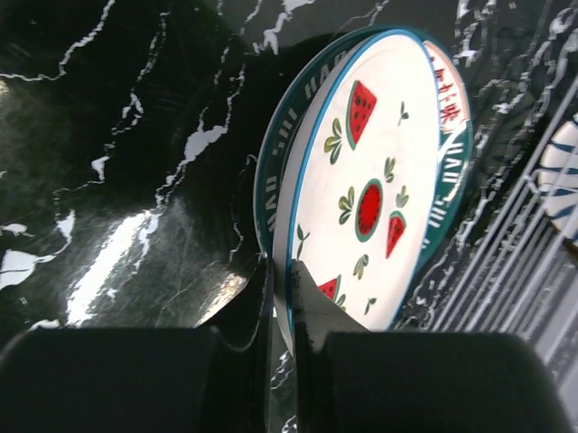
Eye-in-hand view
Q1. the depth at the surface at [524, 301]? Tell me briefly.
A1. That's 521 millimetres.

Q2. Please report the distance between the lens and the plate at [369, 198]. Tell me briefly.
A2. 225 millimetres, roughly.

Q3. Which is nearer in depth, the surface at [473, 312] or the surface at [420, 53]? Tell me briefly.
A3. Going with the surface at [420, 53].

